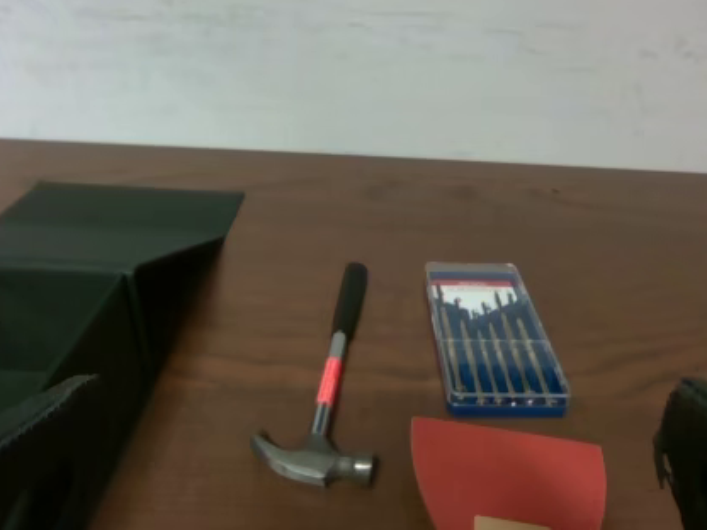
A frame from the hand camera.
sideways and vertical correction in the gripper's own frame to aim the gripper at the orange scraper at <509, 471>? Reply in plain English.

Move the gripper 7 centimetres right and 15 centimetres down.

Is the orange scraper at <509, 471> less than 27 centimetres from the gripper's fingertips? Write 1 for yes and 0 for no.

1

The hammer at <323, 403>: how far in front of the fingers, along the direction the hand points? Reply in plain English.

About 16 centimetres, forward only.

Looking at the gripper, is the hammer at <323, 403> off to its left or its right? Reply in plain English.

Left, as far as I can tell.

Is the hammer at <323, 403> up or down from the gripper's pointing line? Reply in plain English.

In gripper coordinates, the vertical direction toward the hammer at <323, 403> is down.

